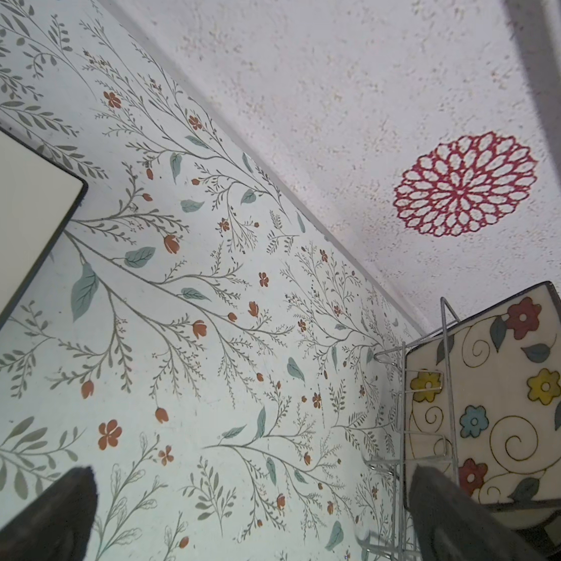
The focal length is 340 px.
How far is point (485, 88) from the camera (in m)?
0.37
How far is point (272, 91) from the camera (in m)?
0.41
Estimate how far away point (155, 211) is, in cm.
29.9
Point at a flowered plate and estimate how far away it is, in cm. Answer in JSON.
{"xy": [532, 442], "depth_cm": 31.3}
